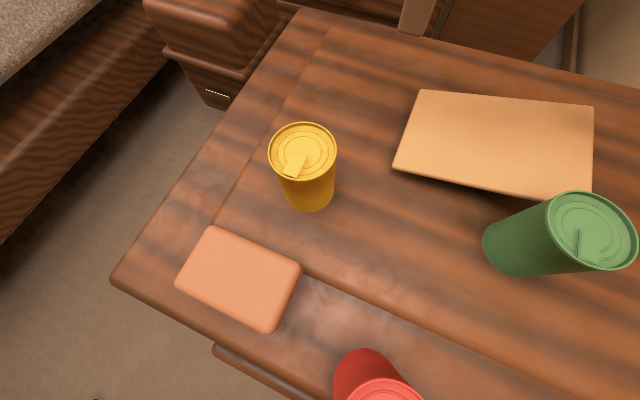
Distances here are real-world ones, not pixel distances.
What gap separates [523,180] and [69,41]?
1679mm

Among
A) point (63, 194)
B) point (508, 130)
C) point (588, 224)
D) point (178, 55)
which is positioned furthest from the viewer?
point (63, 194)

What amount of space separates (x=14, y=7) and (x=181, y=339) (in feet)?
4.132

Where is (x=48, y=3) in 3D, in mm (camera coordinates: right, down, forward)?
(-931, -674, 817)

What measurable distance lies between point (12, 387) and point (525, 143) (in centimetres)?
174.2

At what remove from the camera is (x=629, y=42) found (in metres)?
1.068

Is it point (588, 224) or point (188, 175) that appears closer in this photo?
point (588, 224)

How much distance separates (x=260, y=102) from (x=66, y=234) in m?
1.413

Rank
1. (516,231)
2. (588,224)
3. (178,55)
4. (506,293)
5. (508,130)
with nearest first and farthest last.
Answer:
(588,224) → (516,231) → (506,293) → (508,130) → (178,55)

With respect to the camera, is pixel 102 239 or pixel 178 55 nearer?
pixel 178 55

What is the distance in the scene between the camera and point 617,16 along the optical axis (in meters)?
1.199

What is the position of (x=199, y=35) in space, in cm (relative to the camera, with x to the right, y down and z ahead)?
(-36.7, -50.2, 72.7)

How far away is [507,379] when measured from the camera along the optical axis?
0.219m

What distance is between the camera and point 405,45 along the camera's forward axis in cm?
37.8

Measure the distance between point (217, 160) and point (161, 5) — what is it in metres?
0.731

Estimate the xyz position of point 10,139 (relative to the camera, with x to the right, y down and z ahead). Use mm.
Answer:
(-1117, -218, 860)

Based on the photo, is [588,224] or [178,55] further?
[178,55]

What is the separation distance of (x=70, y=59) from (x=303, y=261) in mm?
1436

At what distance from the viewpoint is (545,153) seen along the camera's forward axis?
243 mm

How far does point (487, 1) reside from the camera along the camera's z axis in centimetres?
117.2

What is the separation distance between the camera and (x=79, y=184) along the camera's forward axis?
124.1 centimetres

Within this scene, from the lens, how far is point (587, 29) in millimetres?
1391

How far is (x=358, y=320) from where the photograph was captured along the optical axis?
24.0 cm
